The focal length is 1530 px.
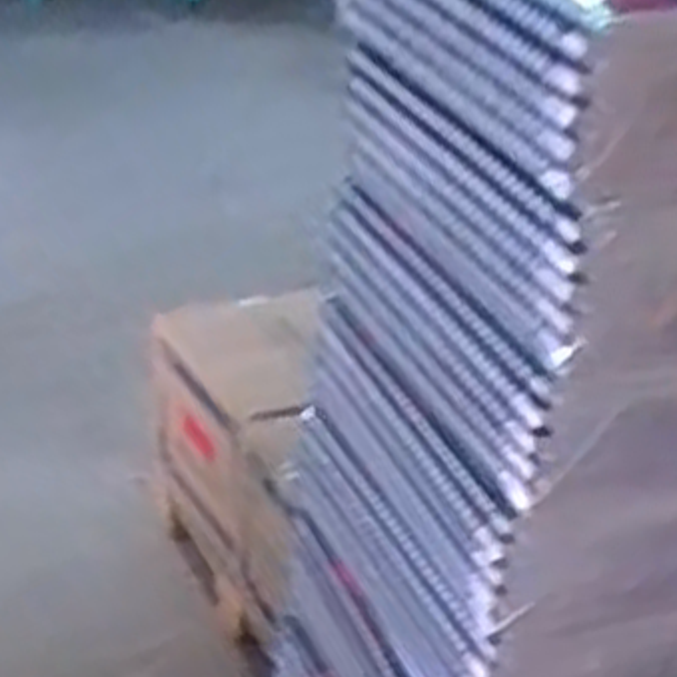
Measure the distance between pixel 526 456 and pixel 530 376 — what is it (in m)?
0.029

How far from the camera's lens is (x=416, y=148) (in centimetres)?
62.2

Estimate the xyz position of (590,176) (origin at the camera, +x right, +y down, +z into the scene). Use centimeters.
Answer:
(7.9, -5.1, 48.7)

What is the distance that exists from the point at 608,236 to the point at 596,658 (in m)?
0.179

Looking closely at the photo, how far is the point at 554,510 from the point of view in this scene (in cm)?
54.0

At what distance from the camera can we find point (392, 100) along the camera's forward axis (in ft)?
2.069

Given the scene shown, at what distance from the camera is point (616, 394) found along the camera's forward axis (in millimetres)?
523

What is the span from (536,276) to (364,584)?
0.698 ft

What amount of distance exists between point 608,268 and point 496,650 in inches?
6.21

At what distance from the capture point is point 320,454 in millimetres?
723

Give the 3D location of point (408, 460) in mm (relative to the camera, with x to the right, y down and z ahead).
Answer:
(29, 51, 638)

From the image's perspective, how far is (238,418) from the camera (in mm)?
2459

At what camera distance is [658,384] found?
0.528m

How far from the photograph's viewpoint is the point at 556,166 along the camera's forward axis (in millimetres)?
489

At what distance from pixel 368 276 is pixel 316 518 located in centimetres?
14.1

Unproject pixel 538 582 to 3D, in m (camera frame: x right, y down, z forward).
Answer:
(0.074, 0.090, 0.556)

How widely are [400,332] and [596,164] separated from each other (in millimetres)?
160

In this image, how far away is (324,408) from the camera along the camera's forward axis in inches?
28.26
